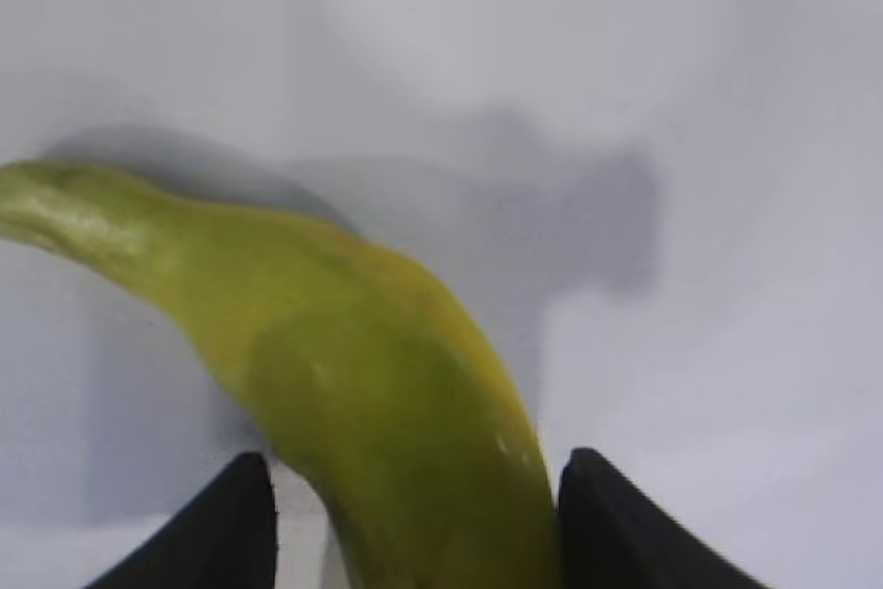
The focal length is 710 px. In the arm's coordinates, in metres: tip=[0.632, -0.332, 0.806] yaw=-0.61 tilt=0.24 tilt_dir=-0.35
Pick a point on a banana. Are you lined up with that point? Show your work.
Banana: at (390, 438)
Spot straight below the gripper: (413, 471)
Offset right in the image: about -0.008 m
Offset up in the image: about 0.020 m
Image right, in the arm's axes = (cos(yaw), sin(yaw)) = (cos(-0.61), sin(-0.61)) = (0.820, -0.573)
Image up, in the arm's axes = (-sin(yaw), cos(yaw)) = (0.573, 0.820)
Move = offset right * image right + offset up * image up = -0.008 * (0.820, -0.573) + 0.020 * (0.573, 0.820) = (0.005, 0.021) m
New position = tip + move = (0.632, -0.332) + (0.005, 0.021) = (0.637, -0.311) m
Distance to move = sqrt(0.005^2 + 0.021^2) = 0.022 m
Lined up (within 0.02 m)? 0.022 >= 0.02, so no
